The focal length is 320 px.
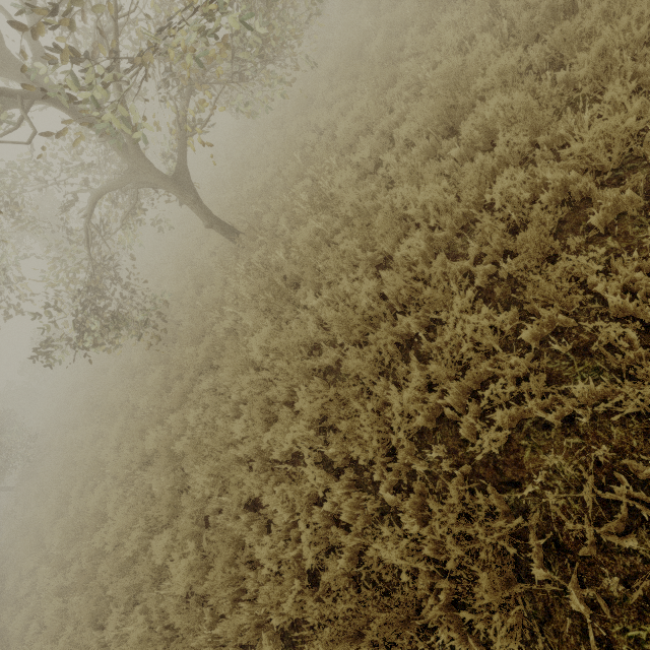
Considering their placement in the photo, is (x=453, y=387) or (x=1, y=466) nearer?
(x=453, y=387)

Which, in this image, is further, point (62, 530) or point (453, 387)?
point (62, 530)

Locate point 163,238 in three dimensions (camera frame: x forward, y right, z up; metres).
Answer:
(19.34, -9.64, 5.17)

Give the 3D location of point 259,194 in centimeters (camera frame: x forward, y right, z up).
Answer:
(1021, -206, 410)

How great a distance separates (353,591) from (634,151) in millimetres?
5395

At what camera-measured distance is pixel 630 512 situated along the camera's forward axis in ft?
8.06

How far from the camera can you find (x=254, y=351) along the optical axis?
20.3 feet

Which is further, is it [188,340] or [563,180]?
[188,340]

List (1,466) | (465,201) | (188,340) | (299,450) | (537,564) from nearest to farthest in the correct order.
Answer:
1. (537,564)
2. (465,201)
3. (299,450)
4. (188,340)
5. (1,466)

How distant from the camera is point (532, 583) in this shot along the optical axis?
8.75 feet

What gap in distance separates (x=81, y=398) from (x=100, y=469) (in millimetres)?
8596

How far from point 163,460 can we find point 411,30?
1109 cm

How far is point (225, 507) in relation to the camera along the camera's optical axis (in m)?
5.58

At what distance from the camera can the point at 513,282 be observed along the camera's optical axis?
12.5 ft

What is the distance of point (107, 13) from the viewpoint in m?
7.86

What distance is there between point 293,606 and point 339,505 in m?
1.16

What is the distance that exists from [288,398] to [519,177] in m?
4.43

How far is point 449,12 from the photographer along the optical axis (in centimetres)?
691

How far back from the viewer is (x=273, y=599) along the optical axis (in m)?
4.07

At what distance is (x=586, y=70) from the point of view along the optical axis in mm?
3652

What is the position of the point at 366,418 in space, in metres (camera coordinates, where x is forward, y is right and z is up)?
(3.69, 0.47, -1.07)

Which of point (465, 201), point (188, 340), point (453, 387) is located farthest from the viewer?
point (188, 340)

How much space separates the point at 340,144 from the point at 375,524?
7.21 metres
